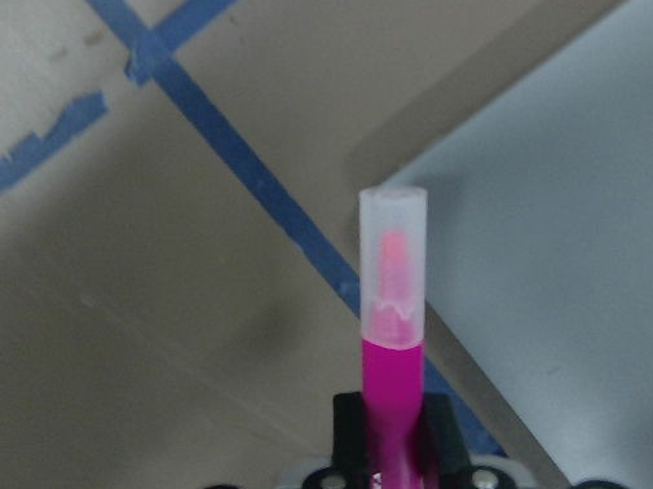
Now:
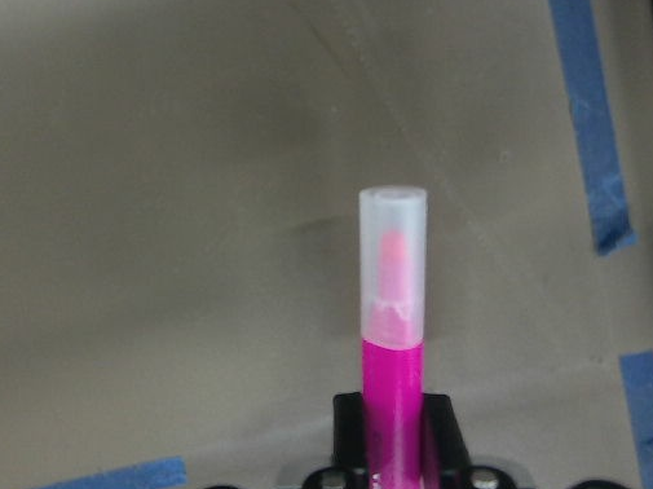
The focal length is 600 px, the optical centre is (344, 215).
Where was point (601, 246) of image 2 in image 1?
hidden
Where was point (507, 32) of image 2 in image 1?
hidden
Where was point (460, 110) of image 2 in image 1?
hidden
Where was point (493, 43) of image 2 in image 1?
hidden
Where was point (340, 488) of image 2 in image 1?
on the gripper
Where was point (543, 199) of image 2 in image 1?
hidden
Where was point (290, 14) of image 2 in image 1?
[237, 433]
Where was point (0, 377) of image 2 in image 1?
out of view
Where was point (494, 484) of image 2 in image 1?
on the gripper
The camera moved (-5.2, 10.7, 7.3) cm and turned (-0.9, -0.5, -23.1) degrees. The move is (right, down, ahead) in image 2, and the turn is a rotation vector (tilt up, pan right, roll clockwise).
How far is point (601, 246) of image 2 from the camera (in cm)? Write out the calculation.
In image 1: hidden, so can't triangulate
Depth ~ 16.4 cm
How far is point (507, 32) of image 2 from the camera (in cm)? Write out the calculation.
In image 1: hidden, so can't triangulate
Depth ~ 15.2 cm
